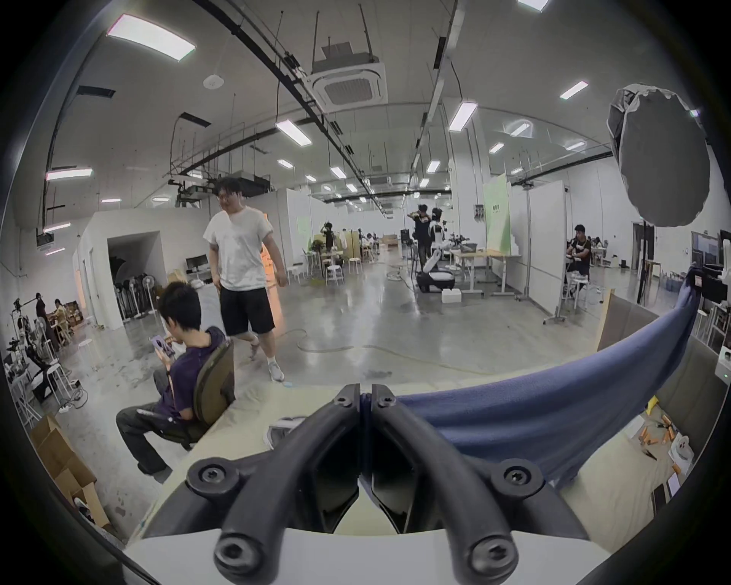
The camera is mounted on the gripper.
Q: Between pixel (278, 396) and pixel (397, 350), what's the distance, in m? Number only.
A: 1.44
Q: Does pixel (178, 274) appear closer to the camera than pixel (278, 396) in this picture? Answer yes or no.
A: no
Q: the depth at pixel (363, 355), in m? Number only.
A: 2.06
Q: What's the distance to pixel (492, 313) from the camera position, in m? Number only.
A: 2.64
Q: please estimate depth for pixel (379, 373)
(Unit: m) Number only.
A: 1.77
Q: So how far away from us is pixel (543, 285) in this picture, in m? Number only.
A: 2.36
Q: the depth at pixel (397, 350), in m? Number only.
A: 2.11
